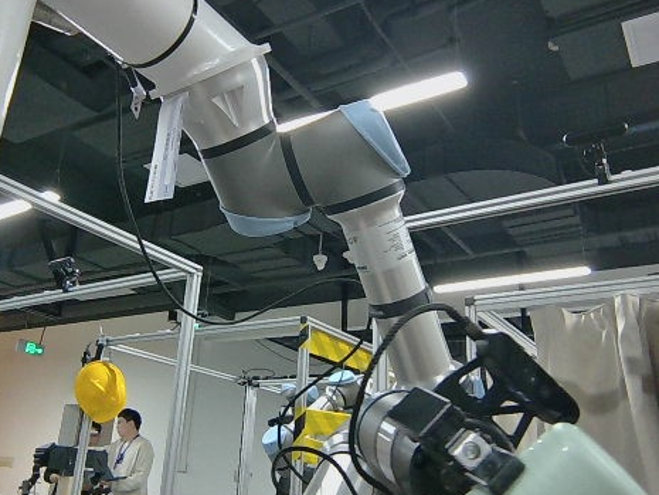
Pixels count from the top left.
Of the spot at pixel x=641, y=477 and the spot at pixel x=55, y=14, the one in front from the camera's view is the spot at pixel x=55, y=14.
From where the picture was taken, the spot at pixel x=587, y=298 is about 1.94 meters away.
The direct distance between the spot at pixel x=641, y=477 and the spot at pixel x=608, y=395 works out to 0.23 meters.
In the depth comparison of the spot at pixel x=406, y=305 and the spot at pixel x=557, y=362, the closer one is the spot at pixel x=406, y=305.
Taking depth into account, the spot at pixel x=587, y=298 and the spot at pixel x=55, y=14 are 1.66 meters apart.
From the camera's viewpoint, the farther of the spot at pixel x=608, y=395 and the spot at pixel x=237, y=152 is the spot at pixel x=608, y=395.
